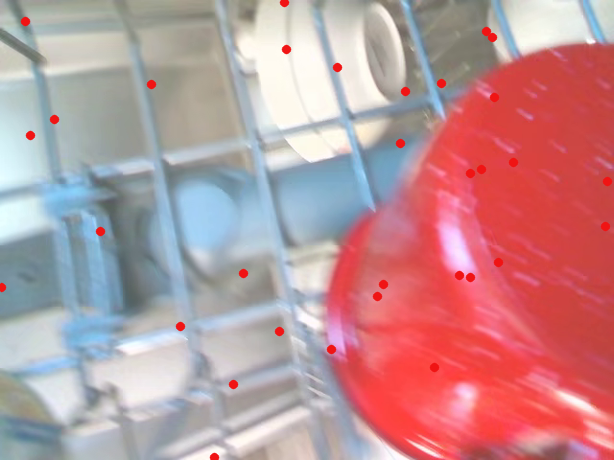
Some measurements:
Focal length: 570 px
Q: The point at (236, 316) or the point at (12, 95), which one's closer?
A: the point at (236, 316)
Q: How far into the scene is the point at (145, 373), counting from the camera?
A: around 50.6 centimeters
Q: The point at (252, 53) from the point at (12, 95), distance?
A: around 19.5 centimeters
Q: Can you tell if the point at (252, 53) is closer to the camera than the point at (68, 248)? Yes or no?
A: no
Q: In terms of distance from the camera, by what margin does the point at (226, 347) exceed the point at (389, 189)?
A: around 34.8 centimeters
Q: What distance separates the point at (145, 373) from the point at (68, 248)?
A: around 35.7 centimeters
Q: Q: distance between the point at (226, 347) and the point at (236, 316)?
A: around 38.0 centimeters
